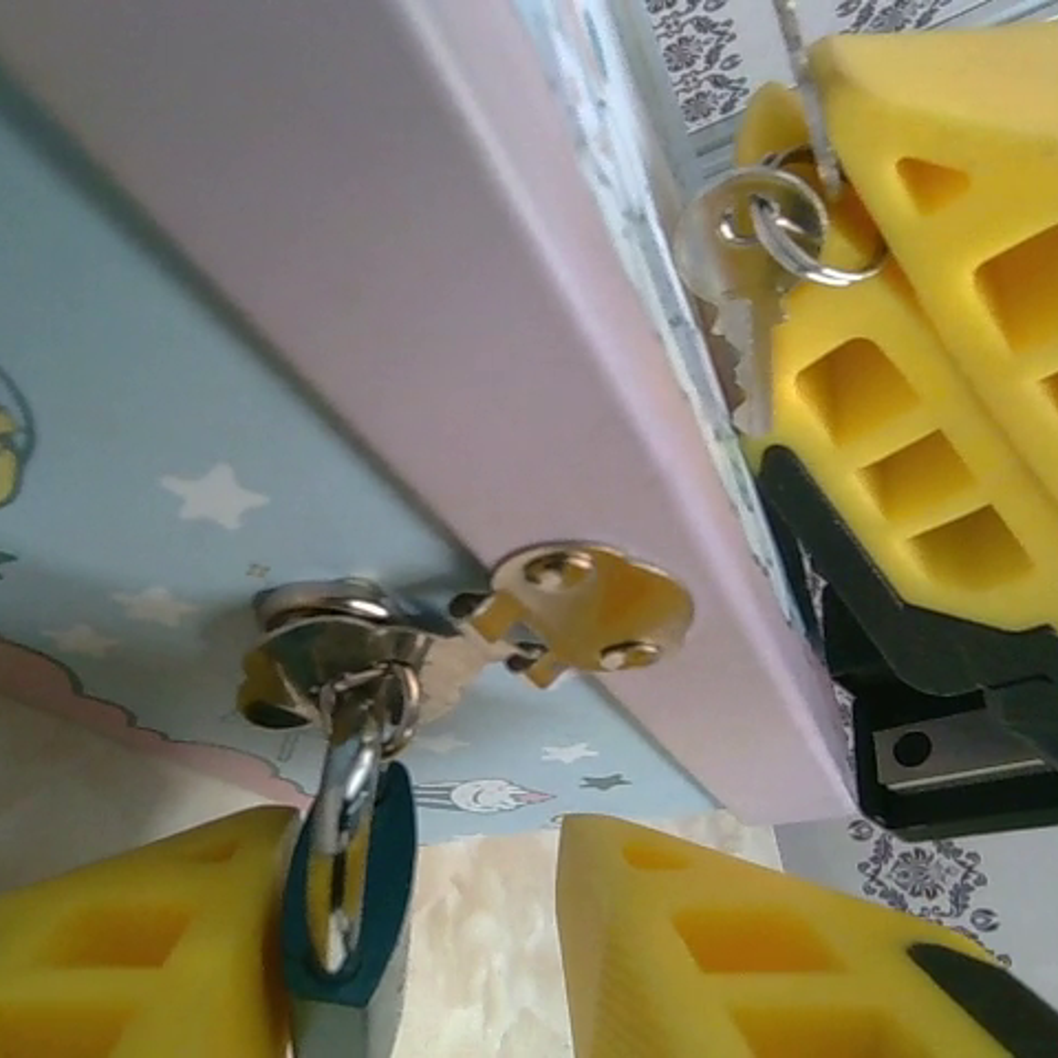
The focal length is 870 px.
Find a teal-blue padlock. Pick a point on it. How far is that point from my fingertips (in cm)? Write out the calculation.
Where the fingertips would meet: at (431, 852), depth ≈ 9.4 cm
Teal-blue padlock: at (347, 891), depth ≈ 6.9 cm
Ahead = object depth - fingertip depth = 6.9 - 9.4 = -2.5 cm
Right of the fingertips ≈ -0.7 cm
Down from the fingertips ≈ -0.6 cm
Distance = √(ahead² + right² + down²) = √((-2.5)² + (-0.7)² + (-0.6)²) = 2.7 cm
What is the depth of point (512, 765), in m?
0.109
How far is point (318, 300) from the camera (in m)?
0.046
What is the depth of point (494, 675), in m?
0.083
